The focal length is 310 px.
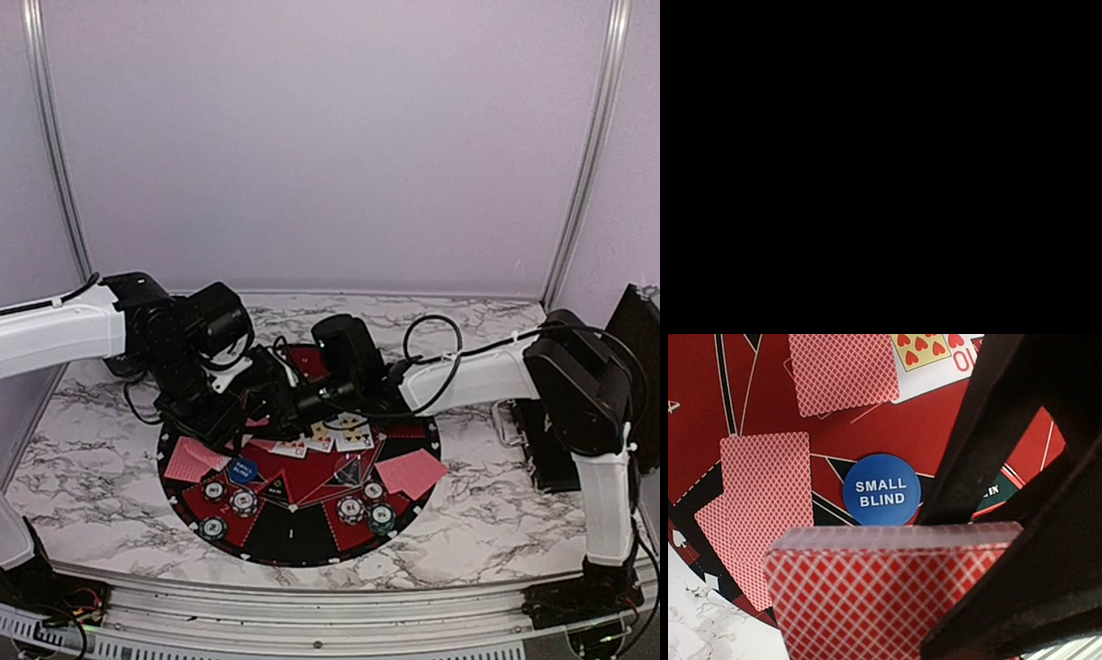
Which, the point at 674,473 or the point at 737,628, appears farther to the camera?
the point at 737,628

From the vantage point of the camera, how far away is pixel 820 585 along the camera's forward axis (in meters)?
0.065

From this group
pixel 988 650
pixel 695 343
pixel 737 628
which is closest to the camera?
pixel 988 650

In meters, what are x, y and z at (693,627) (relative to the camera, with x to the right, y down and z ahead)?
(-0.172, 0.112, 0.218)

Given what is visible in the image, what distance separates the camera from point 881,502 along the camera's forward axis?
193mm

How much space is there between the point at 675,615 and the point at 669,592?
0.080 ft

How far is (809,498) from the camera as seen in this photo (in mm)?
194

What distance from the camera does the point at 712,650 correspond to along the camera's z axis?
22.4cm

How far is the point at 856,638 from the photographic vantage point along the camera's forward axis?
0.224ft

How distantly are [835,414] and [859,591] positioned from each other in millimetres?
141

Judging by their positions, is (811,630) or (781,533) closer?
(811,630)

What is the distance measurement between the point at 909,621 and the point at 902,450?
0.136 metres

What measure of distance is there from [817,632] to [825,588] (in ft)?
0.044

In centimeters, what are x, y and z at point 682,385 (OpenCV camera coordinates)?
(-14.3, -8.0, 17.5)

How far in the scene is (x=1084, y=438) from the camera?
66mm

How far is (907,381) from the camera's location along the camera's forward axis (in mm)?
181

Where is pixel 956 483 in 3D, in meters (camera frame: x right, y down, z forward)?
(0.016, -0.003, 0.070)

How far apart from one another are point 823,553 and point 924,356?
156 millimetres

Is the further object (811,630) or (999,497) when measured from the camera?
(999,497)

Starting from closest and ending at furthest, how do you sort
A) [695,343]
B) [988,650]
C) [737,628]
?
[988,650], [695,343], [737,628]

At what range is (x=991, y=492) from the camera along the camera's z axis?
19.3 cm

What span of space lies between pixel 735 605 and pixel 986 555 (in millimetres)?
216

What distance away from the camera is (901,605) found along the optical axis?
66mm
